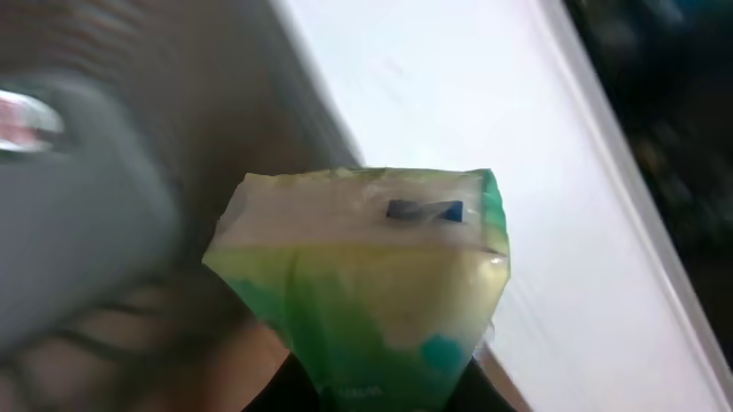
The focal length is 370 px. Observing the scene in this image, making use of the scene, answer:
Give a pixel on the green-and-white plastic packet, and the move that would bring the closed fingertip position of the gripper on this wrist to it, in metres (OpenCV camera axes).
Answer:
(367, 299), offset (0.001, -0.019, -0.035)

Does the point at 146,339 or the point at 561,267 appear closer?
the point at 146,339

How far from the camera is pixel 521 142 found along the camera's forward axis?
54.0cm

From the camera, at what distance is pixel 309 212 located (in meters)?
0.071

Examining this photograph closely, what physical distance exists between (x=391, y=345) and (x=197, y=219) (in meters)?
0.391

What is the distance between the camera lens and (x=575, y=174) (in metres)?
0.541

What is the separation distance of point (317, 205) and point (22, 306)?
15.36 inches

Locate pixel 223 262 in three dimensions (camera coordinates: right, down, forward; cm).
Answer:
(-2.6, 1.0, 6.6)

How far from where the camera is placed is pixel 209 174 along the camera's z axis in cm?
39.8

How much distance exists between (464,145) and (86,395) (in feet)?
1.765

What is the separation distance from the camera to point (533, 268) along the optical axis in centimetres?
62.8

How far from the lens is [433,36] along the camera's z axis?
0.506m

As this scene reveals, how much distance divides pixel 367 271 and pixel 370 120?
540 mm

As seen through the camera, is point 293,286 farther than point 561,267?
No

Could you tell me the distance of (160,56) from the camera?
383 mm

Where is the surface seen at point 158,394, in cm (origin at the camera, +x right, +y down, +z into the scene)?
(-22.1, 19.6, 38.5)

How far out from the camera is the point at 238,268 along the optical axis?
0.065 m

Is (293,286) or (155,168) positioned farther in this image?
(155,168)
